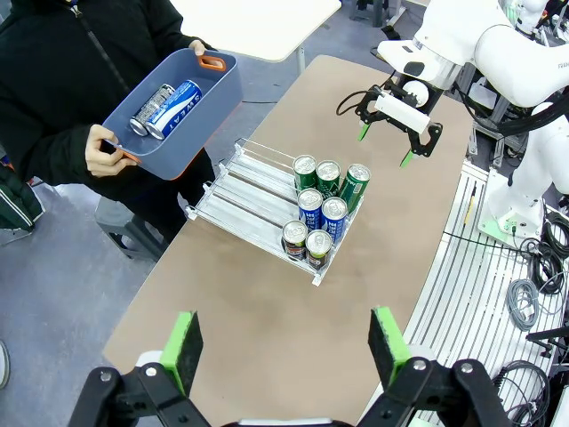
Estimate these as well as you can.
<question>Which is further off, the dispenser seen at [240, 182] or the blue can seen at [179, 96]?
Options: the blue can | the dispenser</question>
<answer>the dispenser</answer>
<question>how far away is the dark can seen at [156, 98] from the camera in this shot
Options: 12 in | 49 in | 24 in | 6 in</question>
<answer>24 in</answer>
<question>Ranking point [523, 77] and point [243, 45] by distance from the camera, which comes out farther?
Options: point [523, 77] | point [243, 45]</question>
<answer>point [243, 45]</answer>
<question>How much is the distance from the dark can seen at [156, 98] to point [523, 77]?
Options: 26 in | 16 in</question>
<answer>26 in</answer>
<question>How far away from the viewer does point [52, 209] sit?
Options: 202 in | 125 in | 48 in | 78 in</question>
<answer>78 in</answer>
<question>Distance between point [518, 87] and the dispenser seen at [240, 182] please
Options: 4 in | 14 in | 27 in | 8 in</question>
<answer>27 in</answer>
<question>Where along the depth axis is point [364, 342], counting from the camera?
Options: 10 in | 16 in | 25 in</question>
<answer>25 in</answer>
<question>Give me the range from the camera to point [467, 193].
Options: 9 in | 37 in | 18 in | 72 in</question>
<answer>37 in</answer>
